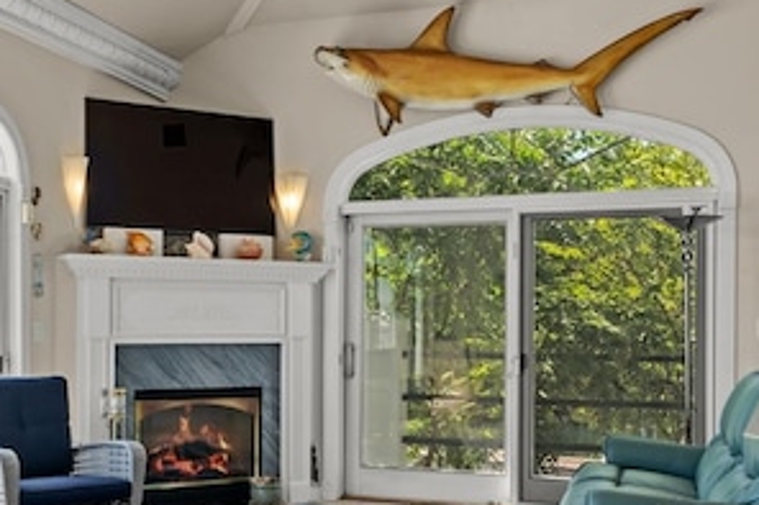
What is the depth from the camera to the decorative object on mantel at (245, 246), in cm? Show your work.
Edges: (217, 246), (273, 246)
Physical span parallel to the image plane ≈ 35.1 cm
Span in pixels = 273 − 217 = 56 px
Focal length ≈ 1090 px
Depth = focal length × physical span ÷ span in pixels = 1090 × 35.1 ÷ 56 = 683.2 cm
